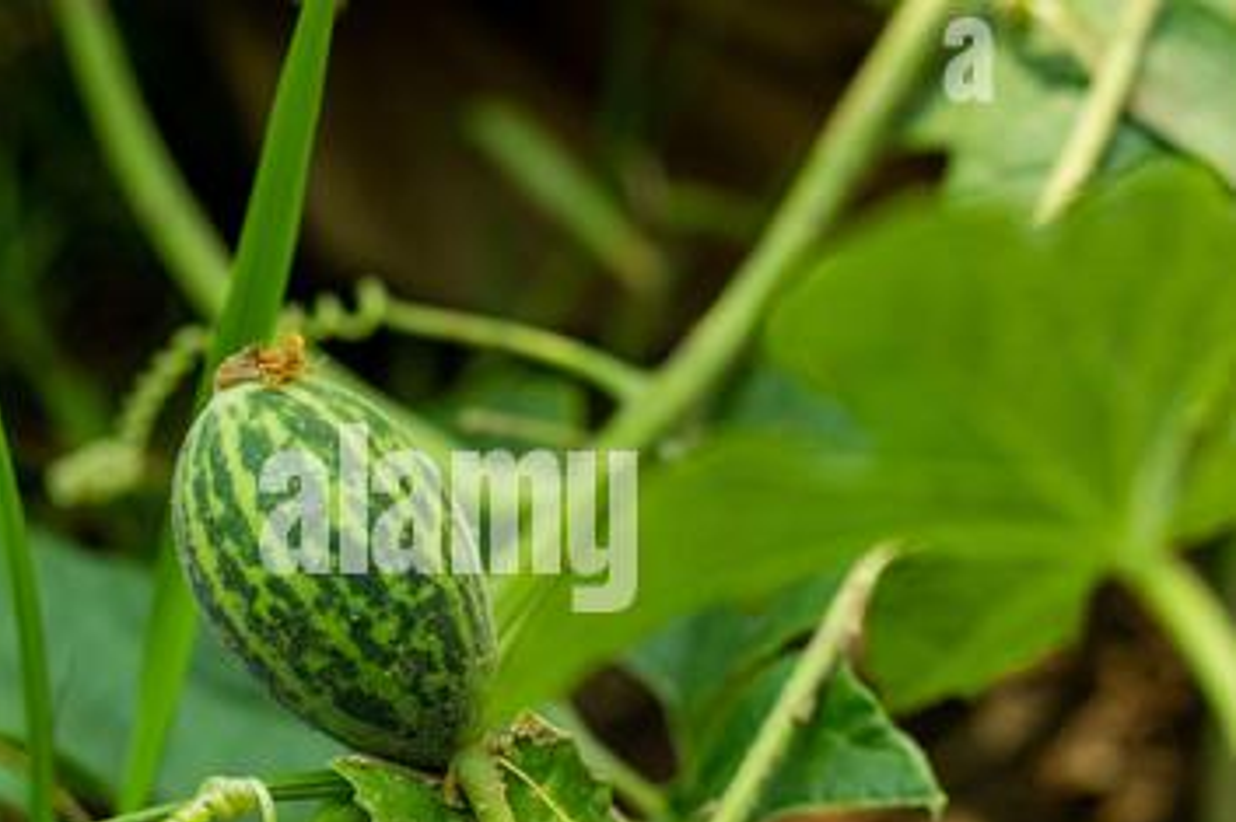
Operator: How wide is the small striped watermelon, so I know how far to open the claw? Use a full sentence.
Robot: To fit around the small striped watermelon, the fingers should spread 3.1 cm.
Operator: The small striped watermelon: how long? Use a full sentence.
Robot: The length of the small striped watermelon is about 5.3 cm.
